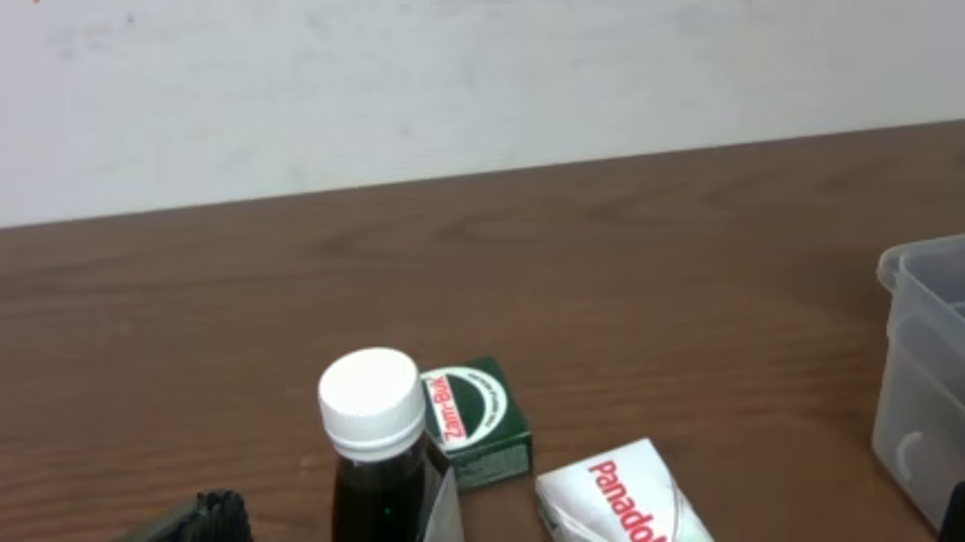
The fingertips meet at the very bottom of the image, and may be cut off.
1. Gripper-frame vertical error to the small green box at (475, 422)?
Down: 13.0 centimeters
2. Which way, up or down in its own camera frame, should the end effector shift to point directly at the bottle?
Down
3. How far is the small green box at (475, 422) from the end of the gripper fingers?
23.1 centimeters
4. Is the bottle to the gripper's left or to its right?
Left
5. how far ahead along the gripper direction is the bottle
9.1 centimeters
